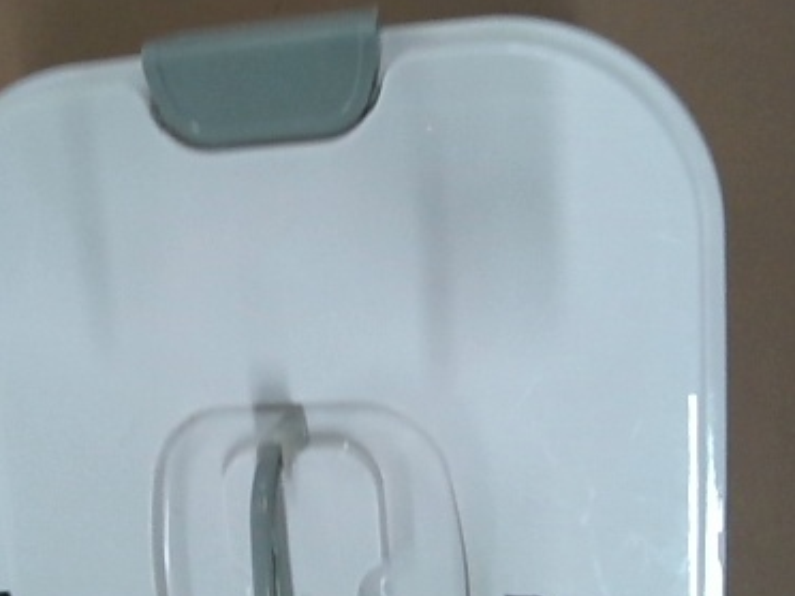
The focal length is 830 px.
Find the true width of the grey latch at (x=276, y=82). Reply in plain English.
It measures about 30 millimeters.
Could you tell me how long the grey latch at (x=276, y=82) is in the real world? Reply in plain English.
About 61 millimeters, I think.
